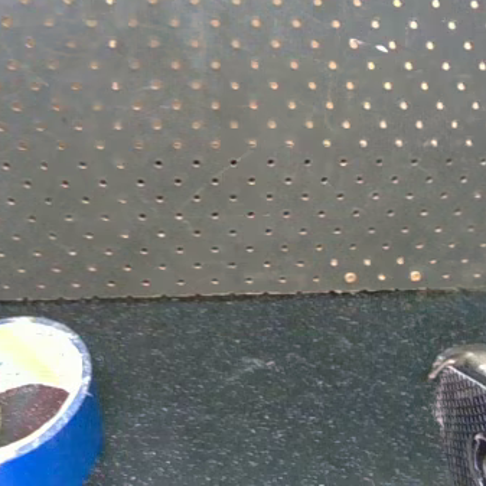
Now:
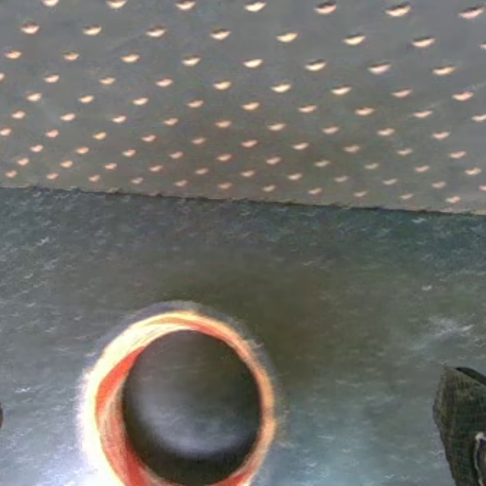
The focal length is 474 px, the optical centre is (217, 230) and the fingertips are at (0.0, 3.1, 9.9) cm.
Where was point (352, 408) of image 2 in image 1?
[175, 428]
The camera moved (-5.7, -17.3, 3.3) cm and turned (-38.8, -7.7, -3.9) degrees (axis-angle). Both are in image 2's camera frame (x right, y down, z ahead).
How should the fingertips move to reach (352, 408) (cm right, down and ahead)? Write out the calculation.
In image 1: (175, 428)
Lens distortion: small
Corrected for the turn = (175, 428) rotated by (38.8, 7.7, 3.9) degrees = (240, 92)
Parallax in y = 92 - 408 = -316 px
Pixels from centre = 92 - 230 = -138 px
Depth = (focal length * move down - pixels from centre * move ahead) / parallax = (474 * (-17.3) - (-138) * 3.3) / (-316) = (-8200.2 - (-455.4)) / (-316) = -7744.8 / (-316) = 24.5 cm
Right of the camera = (x - centre x) * depth / focal length = (352 - 217) * 24.5 / 474 = 7.0 cm
Down from the camera = (y - centre y) * depth / focal length = (408 - 230) * 24.5 / 474 = 9.2 cm
Offset = (right, down, depth) - fingertips = (7.0, 9.2, 24.5) - (0.0, 3.1, 9.9) = (7.0, 6.1, 14.6) cm
Between the fingers? no
